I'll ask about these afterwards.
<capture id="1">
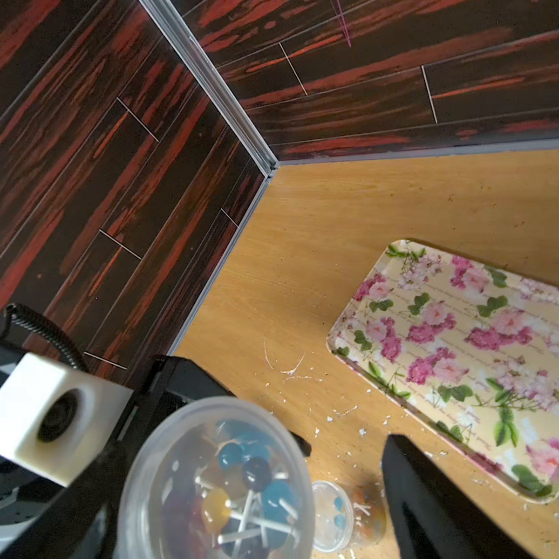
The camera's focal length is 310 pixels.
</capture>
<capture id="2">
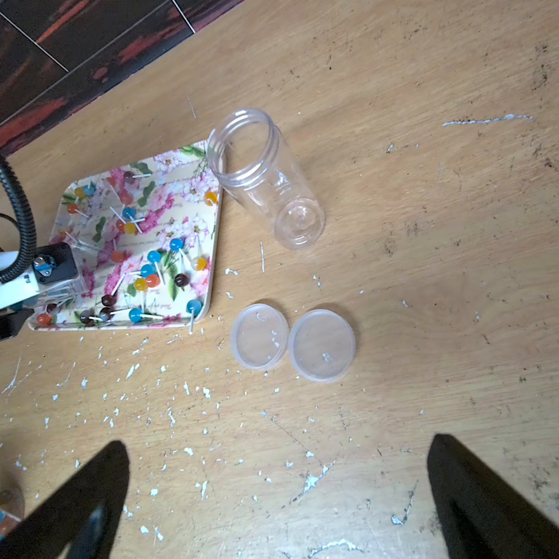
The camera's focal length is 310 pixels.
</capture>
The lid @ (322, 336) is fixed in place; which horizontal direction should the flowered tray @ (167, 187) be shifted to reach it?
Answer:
right
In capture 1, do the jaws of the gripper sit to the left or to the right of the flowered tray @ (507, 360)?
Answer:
left
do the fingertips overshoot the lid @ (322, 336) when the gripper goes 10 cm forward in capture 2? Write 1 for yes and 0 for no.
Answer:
0
